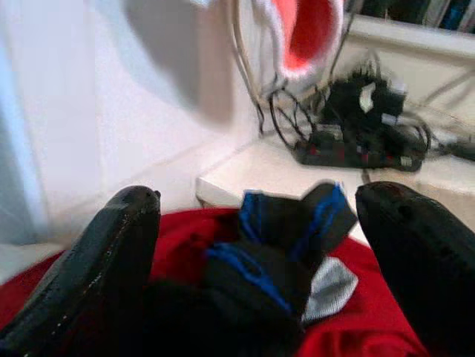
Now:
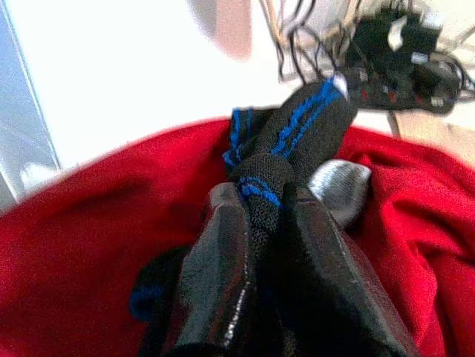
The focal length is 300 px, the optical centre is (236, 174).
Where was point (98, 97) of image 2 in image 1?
[81, 170]
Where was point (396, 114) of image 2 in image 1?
[369, 172]
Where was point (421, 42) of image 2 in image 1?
[389, 106]
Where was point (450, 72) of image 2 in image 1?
[417, 136]
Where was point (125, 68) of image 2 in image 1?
[110, 142]
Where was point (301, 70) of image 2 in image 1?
[280, 127]
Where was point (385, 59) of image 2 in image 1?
[358, 118]
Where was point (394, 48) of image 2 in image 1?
[365, 109]
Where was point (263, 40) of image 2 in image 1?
[244, 104]
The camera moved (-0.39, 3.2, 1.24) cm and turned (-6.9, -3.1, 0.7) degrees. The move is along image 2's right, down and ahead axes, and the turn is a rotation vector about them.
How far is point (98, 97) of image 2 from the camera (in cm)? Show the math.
Same point in image 1: (81, 170)
Lens distortion: small
With the camera's turn undone = (81, 170) rotated by (6.9, 3.1, -0.7) degrees = (100, 136)
Shift in y = 136 - 97 = 39 px
Pixels from centre = 136 - 174 = -38 px
Depth = (focal length × move down - pixels from centre × move ahead) / shift = (300 × 3.2 - (-38) × 1.24) / 39 = (960 - (-47.12)) / 39 = 1007.12 / 39 = 25.8 cm
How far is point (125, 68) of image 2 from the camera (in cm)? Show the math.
Same point in image 1: (110, 142)
Lens distortion: small
With the camera's turn undone = (110, 142) rotated by (6.9, 3.1, -0.7) degrees = (126, 107)
Shift in y = 107 - 68 = 39 px
Pixels from centre = 107 - 174 = -67 px
Depth = (focal length × move down - pixels from centre × move ahead) / shift = (300 × 3.2 - (-67) × 1.24) / 39 = (960 - (-83.08)) / 39 = 1043.08 / 39 = 26.7 cm
